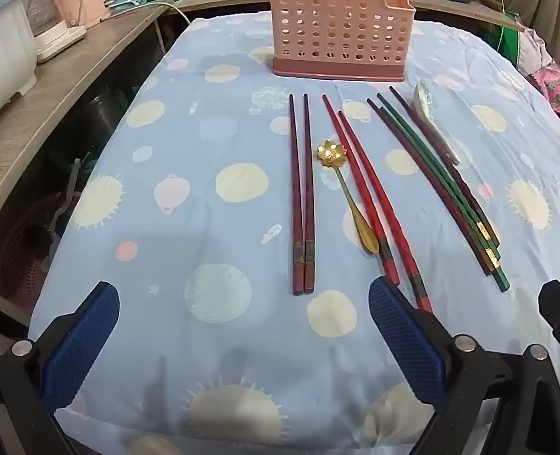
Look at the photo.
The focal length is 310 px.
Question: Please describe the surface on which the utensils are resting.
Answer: The utensils are resting on a table covered with a light blue cloth patterned with pale circles.

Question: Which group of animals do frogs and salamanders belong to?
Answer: Frogs and salamanders are amphibians.

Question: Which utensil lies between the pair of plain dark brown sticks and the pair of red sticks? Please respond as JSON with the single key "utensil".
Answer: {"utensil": "gold spoon"}

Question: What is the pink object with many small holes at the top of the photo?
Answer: It is a perforated basket or holder.

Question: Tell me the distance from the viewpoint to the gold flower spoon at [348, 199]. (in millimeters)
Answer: 256mm.

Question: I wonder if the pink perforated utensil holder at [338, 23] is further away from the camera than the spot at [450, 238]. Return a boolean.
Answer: True

